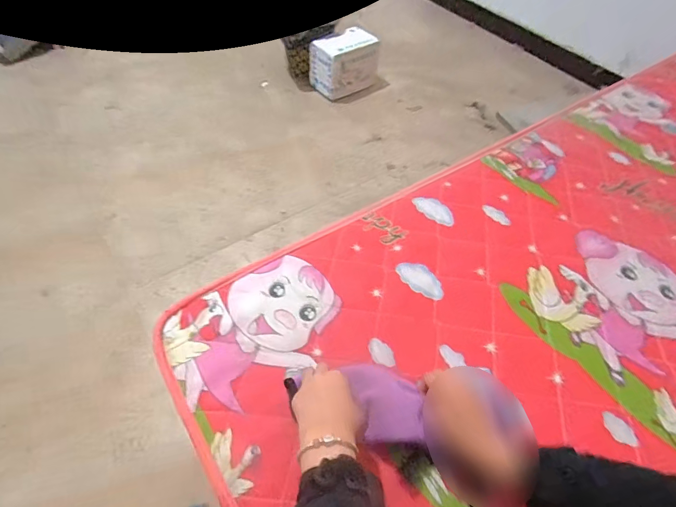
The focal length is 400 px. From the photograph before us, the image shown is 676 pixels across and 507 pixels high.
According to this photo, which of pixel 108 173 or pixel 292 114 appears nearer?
pixel 108 173

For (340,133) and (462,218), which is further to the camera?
(340,133)

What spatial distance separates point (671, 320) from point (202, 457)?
727 mm

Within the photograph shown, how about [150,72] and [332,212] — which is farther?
[150,72]

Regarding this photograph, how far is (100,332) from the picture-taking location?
100.5 centimetres

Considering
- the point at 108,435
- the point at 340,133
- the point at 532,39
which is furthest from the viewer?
the point at 532,39

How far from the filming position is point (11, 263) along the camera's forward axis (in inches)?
43.68

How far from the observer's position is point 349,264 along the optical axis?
66.0 centimetres

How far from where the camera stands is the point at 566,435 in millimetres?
521

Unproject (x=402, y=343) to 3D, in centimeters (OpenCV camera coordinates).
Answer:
(9.5, 13.3, 59.2)

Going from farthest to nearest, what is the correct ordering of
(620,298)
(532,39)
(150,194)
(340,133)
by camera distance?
(532,39) → (340,133) → (150,194) → (620,298)

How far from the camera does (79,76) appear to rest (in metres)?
1.557

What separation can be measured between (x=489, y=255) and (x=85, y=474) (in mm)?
917

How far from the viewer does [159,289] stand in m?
1.089

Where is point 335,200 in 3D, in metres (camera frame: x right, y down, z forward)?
(-0.009, -0.174, 1.315)

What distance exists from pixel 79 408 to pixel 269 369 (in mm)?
626

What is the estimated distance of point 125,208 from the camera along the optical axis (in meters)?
1.226

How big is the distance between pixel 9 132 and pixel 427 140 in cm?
147.1

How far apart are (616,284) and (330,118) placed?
1178 millimetres

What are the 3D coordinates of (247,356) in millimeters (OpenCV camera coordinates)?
(-129, 148, 571)

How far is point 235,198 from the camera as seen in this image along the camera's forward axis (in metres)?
1.292

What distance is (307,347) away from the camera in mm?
579

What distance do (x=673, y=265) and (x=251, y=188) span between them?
1094mm
